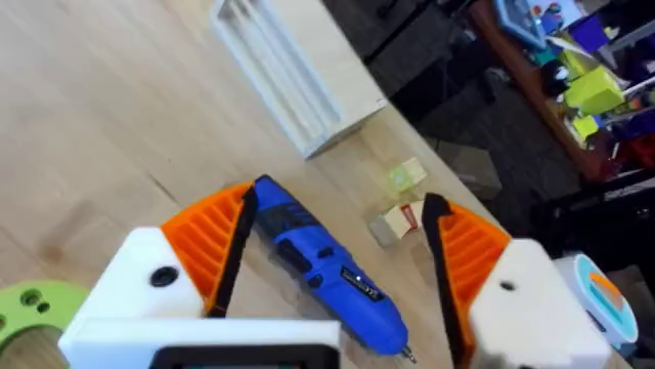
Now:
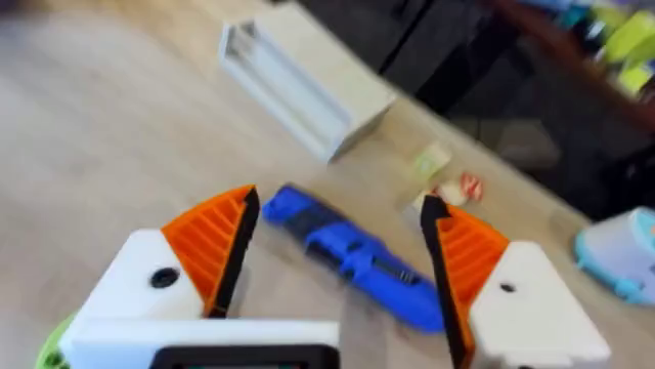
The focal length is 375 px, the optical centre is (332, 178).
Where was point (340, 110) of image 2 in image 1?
[331, 105]
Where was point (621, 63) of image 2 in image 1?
[577, 110]
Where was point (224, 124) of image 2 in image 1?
[202, 93]
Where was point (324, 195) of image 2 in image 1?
[298, 191]
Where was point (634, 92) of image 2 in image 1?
[582, 139]
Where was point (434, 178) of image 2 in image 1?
[405, 194]
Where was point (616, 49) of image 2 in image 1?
[575, 99]
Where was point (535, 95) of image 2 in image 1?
[491, 124]
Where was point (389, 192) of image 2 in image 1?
[362, 199]
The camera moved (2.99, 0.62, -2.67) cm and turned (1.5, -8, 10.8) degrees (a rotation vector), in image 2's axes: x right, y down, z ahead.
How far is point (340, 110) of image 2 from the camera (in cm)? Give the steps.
Match in image 1: (331, 105)
Lens distortion: small
Corrected for the turn = (331, 105) rotated by (-1.5, 8, -10.8) degrees = (370, 111)
Disparity in x = 370 − 340 = 30 px
Pixels from centre = 370 − 332 = 38 px
Depth = (focal length × move right − pixels from centre × move ahead) ÷ disparity = (375 × 2.99 − 38 × (-2.67)) ÷ 30 = (1121.25 − (-101.46)) ÷ 30 = 1222.71 ÷ 30 = 40.8 cm
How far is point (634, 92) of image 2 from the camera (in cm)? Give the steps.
Match in image 1: (582, 139)
Lens distortion: small
Corrected for the turn = (582, 139) rotated by (-1.5, 8, -10.8) degrees = (652, 89)
Disparity in x = 652 − 634 = 18 px
Pixels from centre = 652 − 332 = 320 px
Depth = (focal length × move right − pixels from centre × move ahead) ÷ disparity = (375 × 2.99 − 320 × (-2.67)) ÷ 18 = (1121.25 − (-854.4)) ÷ 18 = 1975.65 ÷ 18 = 109.8 cm
